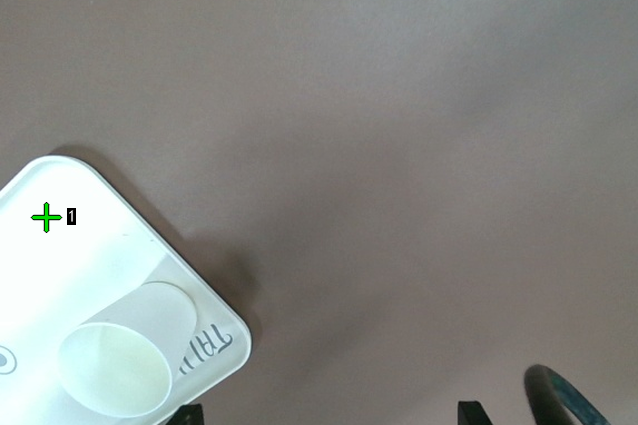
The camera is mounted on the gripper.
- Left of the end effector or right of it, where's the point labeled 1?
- Left, as far as I can tell.
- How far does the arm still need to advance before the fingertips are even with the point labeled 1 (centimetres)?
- That'd be 17.5 centimeters.
